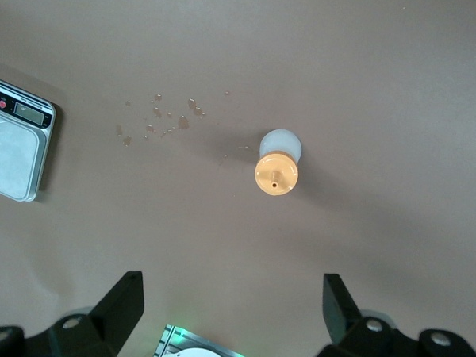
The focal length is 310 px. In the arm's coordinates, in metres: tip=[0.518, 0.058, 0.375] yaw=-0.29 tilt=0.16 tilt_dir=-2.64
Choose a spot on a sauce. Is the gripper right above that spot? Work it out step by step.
Sauce: pixel (277, 166)
Where the gripper would land: (265, 176)
Offset right in the picture ≈ 0.013 m
Offset up in the picture ≈ 0.011 m
Picture right, in the arm's axes = (cos(yaw), sin(yaw)) = (cos(-0.29), sin(-0.29)) = (0.958, -0.286)
Picture up, in the arm's axes = (-sin(yaw), cos(yaw)) = (0.286, 0.958)
Move = offset right × picture right + offset up × picture up = 0.013 × (0.958, -0.286) + 0.011 × (0.286, 0.958) = (0.016, 0.007) m
Goal = tip + move = (0.518, 0.058) + (0.016, 0.007) = (0.534, 0.065) m
Length of the move = √(0.016² + 0.007²) = 0.017 m
Lined up (within 0.02 m)? 0.017 < 0.02, so yes
